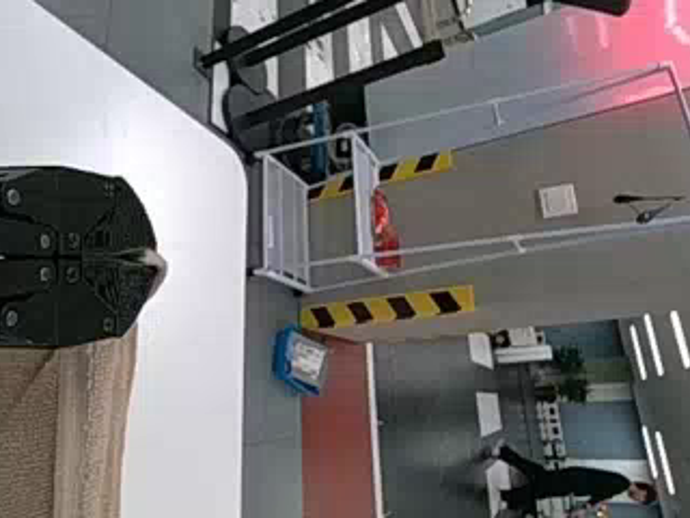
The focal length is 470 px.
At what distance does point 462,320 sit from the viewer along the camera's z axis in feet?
7.209

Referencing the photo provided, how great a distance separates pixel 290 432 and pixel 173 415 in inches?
68.51

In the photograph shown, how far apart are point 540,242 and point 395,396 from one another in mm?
1899

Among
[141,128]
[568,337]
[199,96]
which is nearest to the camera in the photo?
[141,128]

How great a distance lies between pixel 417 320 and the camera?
2144 millimetres

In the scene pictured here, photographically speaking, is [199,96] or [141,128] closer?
[141,128]

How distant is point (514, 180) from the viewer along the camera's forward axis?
6.394ft

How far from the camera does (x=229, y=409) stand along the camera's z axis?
424mm

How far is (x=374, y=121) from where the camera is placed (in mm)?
2433

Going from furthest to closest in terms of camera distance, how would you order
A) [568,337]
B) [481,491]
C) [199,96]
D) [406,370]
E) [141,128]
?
[568,337] → [481,491] → [406,370] → [199,96] → [141,128]

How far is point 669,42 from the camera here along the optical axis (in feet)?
6.400

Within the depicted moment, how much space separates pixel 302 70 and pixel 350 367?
5.695ft

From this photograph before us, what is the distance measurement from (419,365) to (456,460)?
126.2 centimetres

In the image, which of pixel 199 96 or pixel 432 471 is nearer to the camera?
pixel 199 96

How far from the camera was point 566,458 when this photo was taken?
44.652ft

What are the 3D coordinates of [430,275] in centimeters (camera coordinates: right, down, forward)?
(34.6, 6.7, 196.2)

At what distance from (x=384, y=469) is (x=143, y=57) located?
2.639 metres

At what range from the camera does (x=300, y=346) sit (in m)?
1.988

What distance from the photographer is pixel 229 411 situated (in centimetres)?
42.4

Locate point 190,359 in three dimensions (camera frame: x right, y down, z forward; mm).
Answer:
(-132, 86, 391)

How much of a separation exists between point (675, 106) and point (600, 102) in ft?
0.804

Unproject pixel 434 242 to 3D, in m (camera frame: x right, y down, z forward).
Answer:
(0.374, -0.069, 2.013)

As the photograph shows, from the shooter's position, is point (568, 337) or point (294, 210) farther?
point (568, 337)
